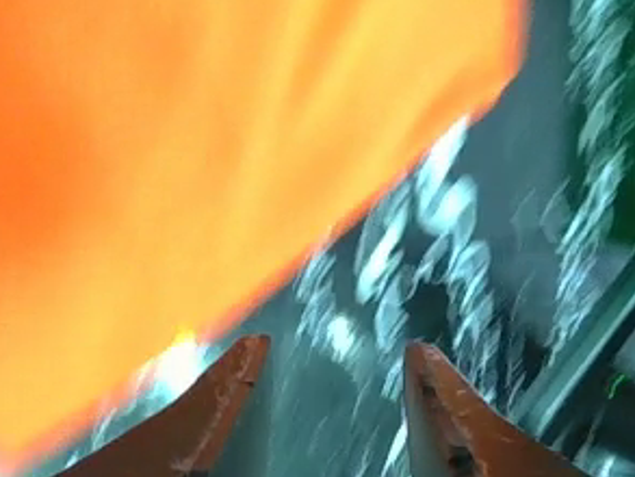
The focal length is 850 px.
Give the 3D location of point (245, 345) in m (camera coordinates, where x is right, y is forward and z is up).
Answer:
(-0.011, 0.137, -0.017)

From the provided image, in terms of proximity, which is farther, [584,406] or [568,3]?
[584,406]

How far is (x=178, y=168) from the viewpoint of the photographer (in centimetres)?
19.1

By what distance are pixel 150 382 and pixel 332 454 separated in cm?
11.7

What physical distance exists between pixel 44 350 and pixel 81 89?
0.056 m

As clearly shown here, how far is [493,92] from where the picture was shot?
0.302 m

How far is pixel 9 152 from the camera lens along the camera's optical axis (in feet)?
0.516

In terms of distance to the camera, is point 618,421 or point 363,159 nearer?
point 363,159

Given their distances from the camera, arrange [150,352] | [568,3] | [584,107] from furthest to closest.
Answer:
[584,107] → [568,3] → [150,352]

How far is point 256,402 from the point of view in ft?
0.379

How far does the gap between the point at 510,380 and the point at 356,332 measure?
0.170 metres

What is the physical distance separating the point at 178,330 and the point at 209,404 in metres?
0.106

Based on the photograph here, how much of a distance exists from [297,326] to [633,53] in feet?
0.862

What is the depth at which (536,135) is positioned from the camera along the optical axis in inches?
14.52

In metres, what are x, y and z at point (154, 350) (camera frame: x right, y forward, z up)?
(-0.040, 0.209, -0.028)

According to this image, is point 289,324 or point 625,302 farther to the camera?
point 625,302

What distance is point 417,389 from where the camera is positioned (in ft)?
0.390

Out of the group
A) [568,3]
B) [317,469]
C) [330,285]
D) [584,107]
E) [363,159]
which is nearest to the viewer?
[363,159]

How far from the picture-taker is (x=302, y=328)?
0.276 meters

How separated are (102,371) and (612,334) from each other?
17.28 inches

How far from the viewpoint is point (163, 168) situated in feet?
0.614

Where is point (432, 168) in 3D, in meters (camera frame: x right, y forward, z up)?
(0.042, 0.307, 0.026)

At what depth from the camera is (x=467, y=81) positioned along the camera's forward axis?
0.282 m
